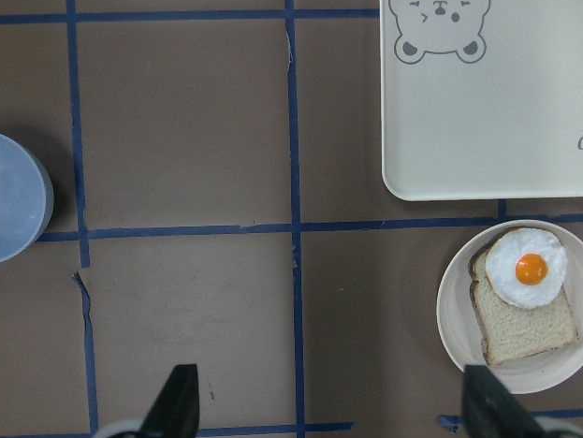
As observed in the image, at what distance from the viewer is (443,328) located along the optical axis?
0.492 meters

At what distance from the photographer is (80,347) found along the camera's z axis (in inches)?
19.73

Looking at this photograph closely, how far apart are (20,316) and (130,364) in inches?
5.38

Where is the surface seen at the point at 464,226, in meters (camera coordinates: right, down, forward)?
(0.202, 0.008, 0.504)

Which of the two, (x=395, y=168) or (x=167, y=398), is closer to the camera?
(x=167, y=398)

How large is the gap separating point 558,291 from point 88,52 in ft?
1.934

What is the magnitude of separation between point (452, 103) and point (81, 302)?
0.482 meters

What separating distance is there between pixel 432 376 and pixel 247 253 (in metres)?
0.265

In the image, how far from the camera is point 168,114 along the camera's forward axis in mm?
487

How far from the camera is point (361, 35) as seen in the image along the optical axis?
1.598ft

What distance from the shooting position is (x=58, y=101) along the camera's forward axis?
483mm

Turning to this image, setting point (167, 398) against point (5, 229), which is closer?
point (167, 398)

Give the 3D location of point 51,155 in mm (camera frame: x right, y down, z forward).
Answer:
(-270, -71, 487)

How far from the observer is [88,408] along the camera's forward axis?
0.506m

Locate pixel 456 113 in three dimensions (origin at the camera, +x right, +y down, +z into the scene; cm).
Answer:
(18.9, -12.1, 49.4)

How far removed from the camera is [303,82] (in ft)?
1.604

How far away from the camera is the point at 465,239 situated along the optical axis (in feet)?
1.656

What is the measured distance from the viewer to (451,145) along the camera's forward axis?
0.496 metres

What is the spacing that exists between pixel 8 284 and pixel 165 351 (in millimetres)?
193

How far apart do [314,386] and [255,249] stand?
176 millimetres
